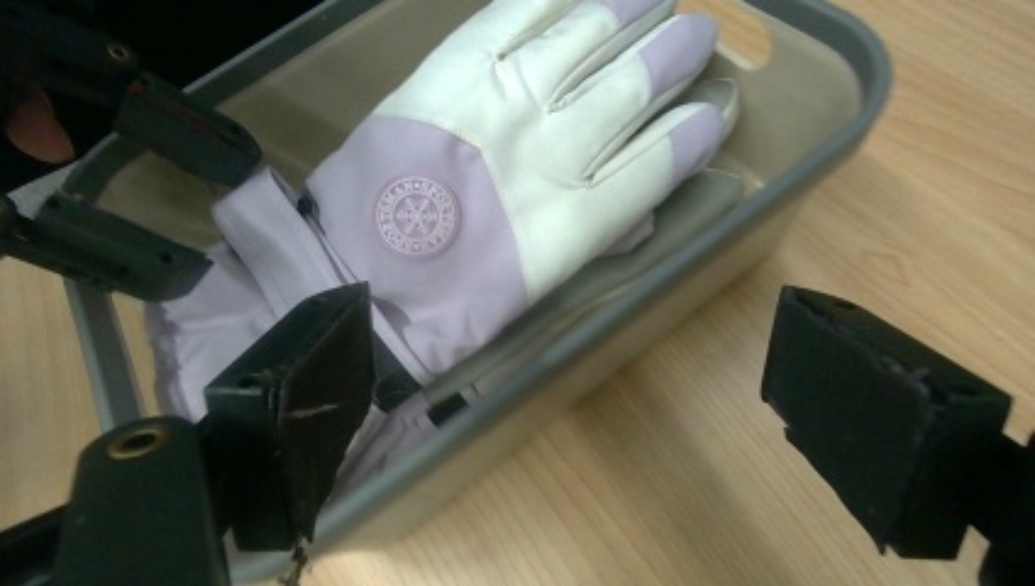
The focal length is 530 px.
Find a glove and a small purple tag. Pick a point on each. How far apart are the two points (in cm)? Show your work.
Glove: pixel (504, 167), depth ~ 18.7 cm
Small purple tag: pixel (418, 211), depth ~ 18.6 cm
Difference across the image ~ 3.4 cm
Depth difference = 18.7 - 18.6 = 0.1 cm
Straight-line distance = sqrt(difference across the image**2 + depth difference**2) = sqrt(3.4**2 + 0.1**2) = 3.4 cm
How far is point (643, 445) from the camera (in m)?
0.212
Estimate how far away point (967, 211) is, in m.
0.230
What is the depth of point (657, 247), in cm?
21.8
